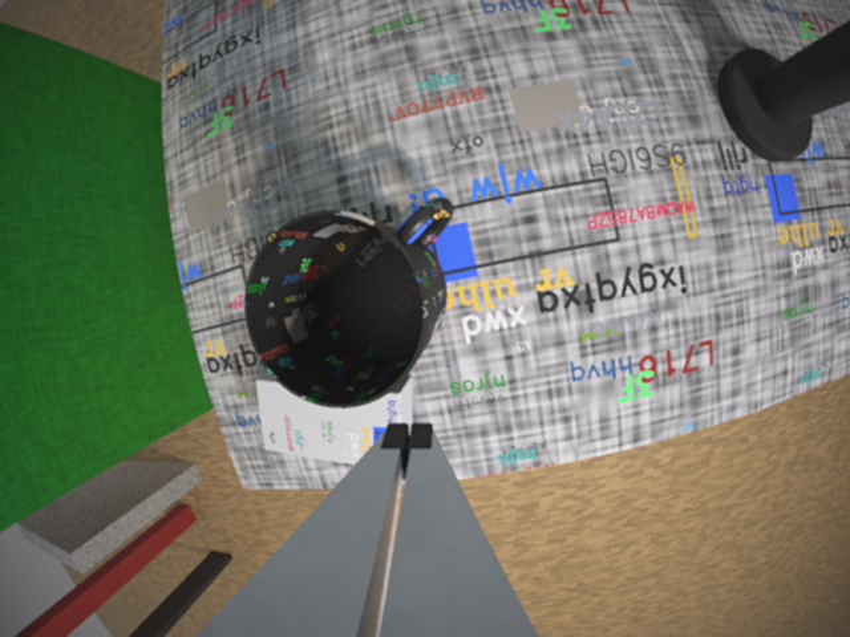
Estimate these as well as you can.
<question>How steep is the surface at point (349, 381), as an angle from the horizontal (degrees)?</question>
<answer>89°</answer>
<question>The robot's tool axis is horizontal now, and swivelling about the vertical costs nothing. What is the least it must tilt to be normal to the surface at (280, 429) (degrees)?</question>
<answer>90°</answer>
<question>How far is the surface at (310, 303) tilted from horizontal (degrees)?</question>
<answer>89°</answer>
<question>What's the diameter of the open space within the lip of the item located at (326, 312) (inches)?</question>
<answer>3.6 inches</answer>
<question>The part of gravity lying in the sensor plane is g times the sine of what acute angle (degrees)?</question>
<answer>13°</answer>
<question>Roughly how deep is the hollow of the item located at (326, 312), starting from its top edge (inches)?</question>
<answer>3.3 inches</answer>
